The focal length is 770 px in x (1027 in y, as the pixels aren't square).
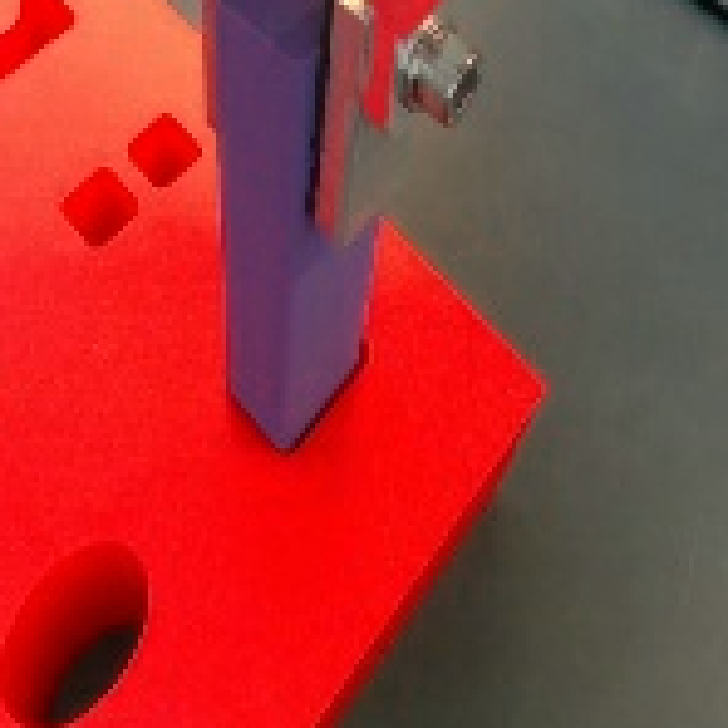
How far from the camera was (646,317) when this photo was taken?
0.289 metres

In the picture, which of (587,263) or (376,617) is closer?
(376,617)

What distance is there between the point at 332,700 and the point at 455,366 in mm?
74

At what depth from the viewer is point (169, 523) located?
7.16 inches

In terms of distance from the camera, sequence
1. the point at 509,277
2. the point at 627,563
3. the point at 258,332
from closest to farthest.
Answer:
the point at 258,332, the point at 627,563, the point at 509,277

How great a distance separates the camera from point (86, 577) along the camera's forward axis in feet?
0.606

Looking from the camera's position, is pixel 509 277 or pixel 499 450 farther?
pixel 509 277

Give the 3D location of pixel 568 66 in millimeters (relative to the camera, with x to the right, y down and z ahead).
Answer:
(86, -95, 336)

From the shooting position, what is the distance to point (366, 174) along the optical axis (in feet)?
0.428

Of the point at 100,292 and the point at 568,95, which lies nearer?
the point at 100,292

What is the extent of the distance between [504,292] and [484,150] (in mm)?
52

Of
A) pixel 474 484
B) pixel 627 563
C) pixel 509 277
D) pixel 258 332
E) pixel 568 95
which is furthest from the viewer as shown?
pixel 568 95

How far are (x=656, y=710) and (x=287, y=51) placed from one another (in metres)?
0.184

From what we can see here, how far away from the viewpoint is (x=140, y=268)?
208 mm

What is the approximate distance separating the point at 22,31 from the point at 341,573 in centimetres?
17.4

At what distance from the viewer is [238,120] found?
13.4 centimetres

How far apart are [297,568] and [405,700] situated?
0.198 ft

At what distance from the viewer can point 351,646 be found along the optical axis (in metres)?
0.178

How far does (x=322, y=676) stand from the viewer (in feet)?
0.573

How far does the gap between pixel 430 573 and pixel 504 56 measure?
193 mm

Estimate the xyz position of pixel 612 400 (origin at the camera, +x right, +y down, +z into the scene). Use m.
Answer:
(0.082, 0.009, 0.273)

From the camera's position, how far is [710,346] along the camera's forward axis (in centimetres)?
28.8

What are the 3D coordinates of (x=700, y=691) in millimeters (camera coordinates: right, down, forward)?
(95, 69, 239)
